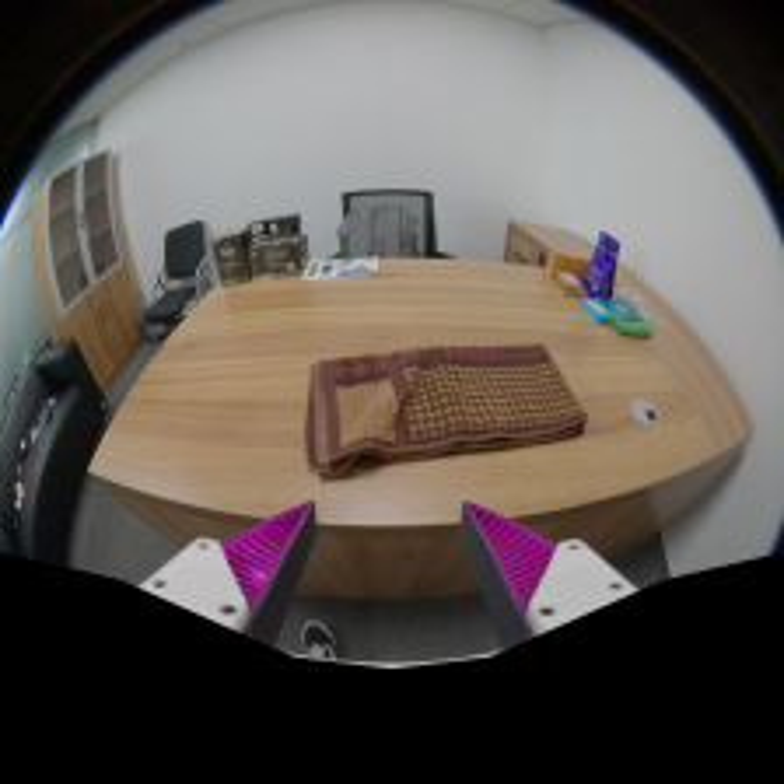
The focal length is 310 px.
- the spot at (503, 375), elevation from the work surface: 17 mm.
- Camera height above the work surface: 294 mm.
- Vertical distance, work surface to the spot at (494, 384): 16 mm.
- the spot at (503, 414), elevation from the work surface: 16 mm.
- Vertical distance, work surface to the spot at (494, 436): 16 mm.
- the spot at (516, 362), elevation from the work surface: 19 mm.
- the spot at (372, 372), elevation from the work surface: 19 mm.
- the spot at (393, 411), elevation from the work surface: 29 mm.
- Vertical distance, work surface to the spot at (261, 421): 0 mm.
